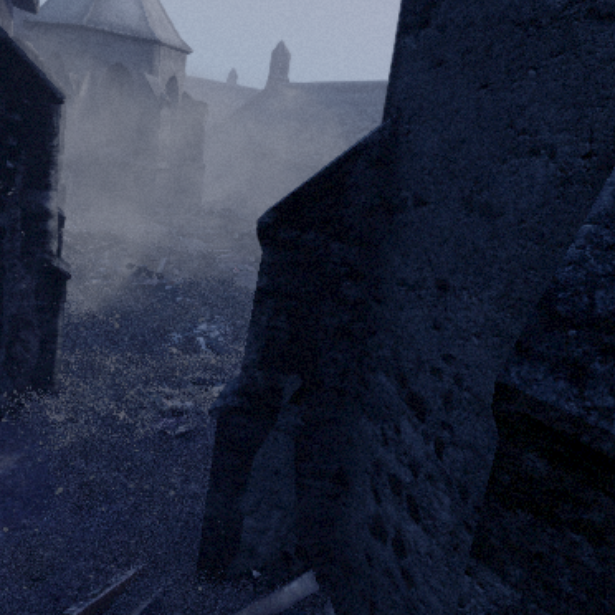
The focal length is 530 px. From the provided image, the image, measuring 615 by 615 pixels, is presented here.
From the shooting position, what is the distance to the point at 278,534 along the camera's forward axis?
18.6 ft

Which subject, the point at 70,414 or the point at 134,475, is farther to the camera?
the point at 70,414

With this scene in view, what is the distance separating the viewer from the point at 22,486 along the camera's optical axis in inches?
292

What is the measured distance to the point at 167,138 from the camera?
23.3m

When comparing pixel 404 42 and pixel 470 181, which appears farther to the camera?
pixel 404 42

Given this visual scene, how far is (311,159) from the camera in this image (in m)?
31.4

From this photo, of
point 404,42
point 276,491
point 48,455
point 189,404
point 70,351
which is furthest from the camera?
point 70,351

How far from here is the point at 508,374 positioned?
2.03m

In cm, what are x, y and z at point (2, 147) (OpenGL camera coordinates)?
(-404, 218, -736)

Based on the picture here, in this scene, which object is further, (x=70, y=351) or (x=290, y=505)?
(x=70, y=351)

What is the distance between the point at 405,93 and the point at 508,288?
1979 millimetres

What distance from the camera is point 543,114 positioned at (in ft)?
9.74

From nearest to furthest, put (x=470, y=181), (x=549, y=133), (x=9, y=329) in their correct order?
(x=549, y=133)
(x=470, y=181)
(x=9, y=329)

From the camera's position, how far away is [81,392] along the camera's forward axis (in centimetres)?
899

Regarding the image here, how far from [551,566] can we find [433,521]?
2.16 meters

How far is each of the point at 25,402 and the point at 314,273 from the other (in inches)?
238

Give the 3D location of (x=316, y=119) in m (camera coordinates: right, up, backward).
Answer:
(0.77, 13.62, -36.93)

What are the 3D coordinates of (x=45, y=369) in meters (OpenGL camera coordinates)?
(-3.91, -0.87, -8.66)

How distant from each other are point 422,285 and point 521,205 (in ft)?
3.78

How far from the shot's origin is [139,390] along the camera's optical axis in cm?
938

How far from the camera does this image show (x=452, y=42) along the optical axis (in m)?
3.68

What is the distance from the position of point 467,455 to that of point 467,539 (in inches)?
22.7

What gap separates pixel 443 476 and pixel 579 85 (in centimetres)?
284
